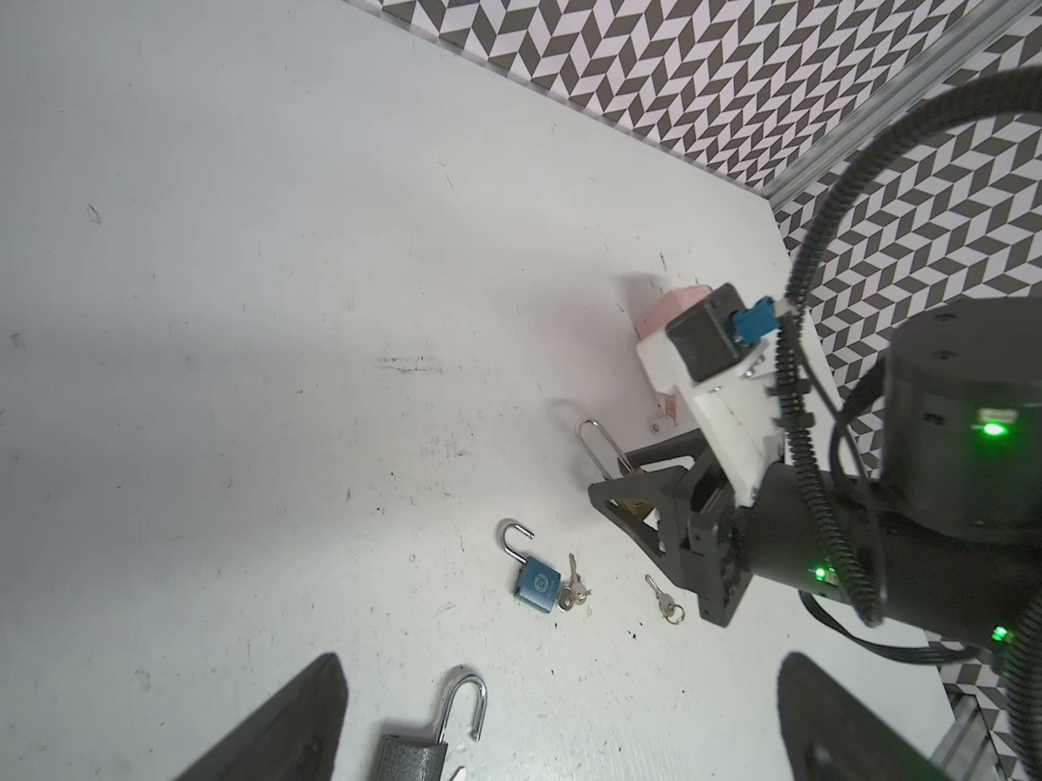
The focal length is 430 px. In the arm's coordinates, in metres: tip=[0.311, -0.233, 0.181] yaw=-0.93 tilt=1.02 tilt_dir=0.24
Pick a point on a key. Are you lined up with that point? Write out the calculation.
Key: at (663, 599)
Going straight down, the gripper lands at: (377, 664)
Gap right in the picture ≈ 0.200 m
Gap up in the picture ≈ 0.038 m
Picture right, in the arm's axes = (cos(yaw), sin(yaw)) = (cos(-0.93), sin(-0.93)) = (0.598, -0.802)
Picture up, in the arm's axes = (-sin(yaw), cos(yaw)) = (0.802, 0.598)
Move = gap right · picture right + gap up · picture up = 0.200 · (0.598, -0.802) + 0.038 · (0.802, 0.598) = (0.150, -0.138) m
Target = tip + move = (0.311, -0.233) + (0.150, -0.138) = (0.461, -0.371) m
Length of the move = √(0.150² + (-0.138)²) = 0.204 m
Lined up (within 0.02 m)? 0.204 ≥ 0.02, so no
